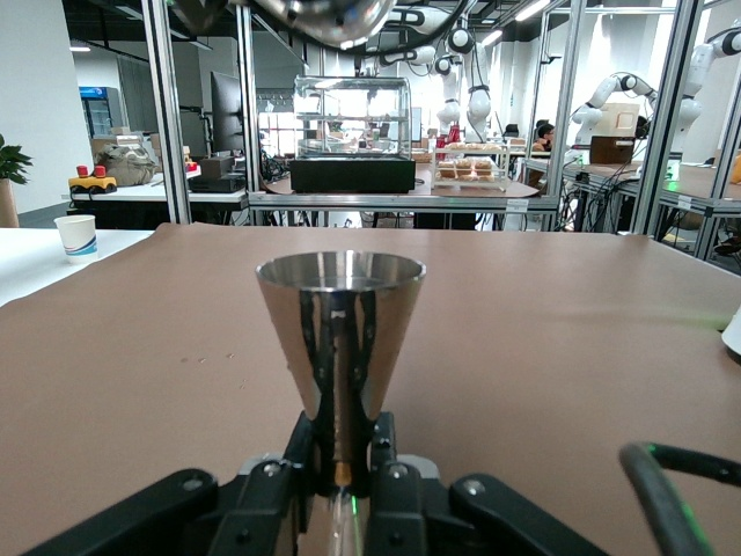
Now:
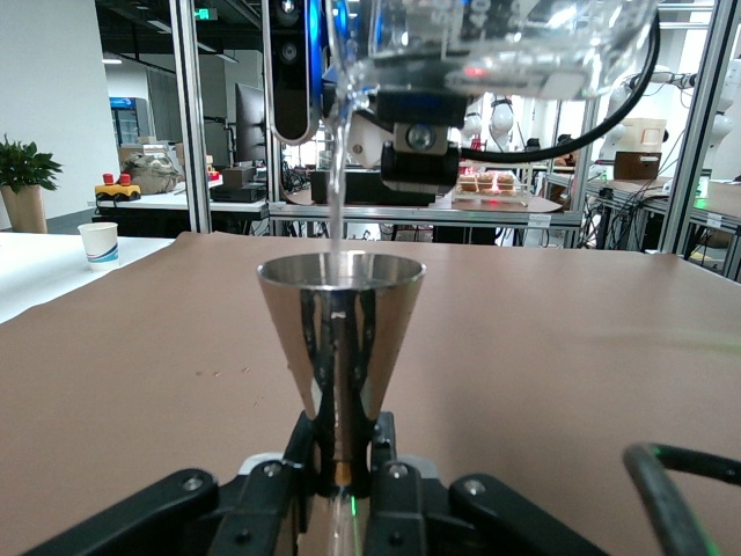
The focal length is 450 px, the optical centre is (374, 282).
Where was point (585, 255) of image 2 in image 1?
[560, 238]
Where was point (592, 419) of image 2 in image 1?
[563, 391]
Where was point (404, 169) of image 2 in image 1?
moved
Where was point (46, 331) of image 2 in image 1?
[28, 325]
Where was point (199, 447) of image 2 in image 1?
[188, 429]
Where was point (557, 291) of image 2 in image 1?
[533, 273]
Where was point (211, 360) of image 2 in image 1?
[196, 347]
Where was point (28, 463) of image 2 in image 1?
[18, 450]
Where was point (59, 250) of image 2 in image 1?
[35, 244]
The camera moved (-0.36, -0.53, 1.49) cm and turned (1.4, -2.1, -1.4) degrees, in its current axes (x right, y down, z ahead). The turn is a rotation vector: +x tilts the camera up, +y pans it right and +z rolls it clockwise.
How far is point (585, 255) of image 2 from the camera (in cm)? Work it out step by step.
In image 1: (560, 238)
Lens distortion: small
Corrected for the turn = (560, 238) rotated by (-1.4, 2.1, 1.4) degrees = (580, 253)
Parallax in x = 580 − 585 = -5 px, too small to triangulate
Estimated depth ≈ 104.6 cm
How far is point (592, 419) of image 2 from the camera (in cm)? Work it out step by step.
In image 1: (563, 391)
Lens distortion: small
Corrected for the turn = (563, 391) rotated by (-1.4, 2.1, 1.4) degrees = (581, 410)
Parallax in x = 581 − 592 = -11 px
Pixels from centre = 581 − 374 = 207 px
Depth = (focal length × move right − pixels from centre × move ahead) ÷ parallax = (450 × (-0.36) − 207 × 1.49) ÷ (-11) = (-162 − 308.43) ÷ (-11) = -470.43 ÷ (-11) = 42.8 cm
